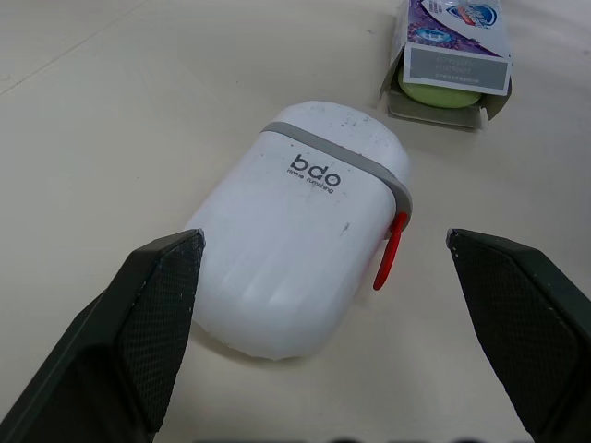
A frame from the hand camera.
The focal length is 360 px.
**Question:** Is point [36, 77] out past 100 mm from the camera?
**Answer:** Yes.

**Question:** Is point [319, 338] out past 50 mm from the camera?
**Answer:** Yes.

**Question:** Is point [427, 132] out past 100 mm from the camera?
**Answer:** Yes.

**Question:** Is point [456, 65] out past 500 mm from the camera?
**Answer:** No.

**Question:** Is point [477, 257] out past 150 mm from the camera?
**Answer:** No.

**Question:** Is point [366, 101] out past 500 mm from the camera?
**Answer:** No.

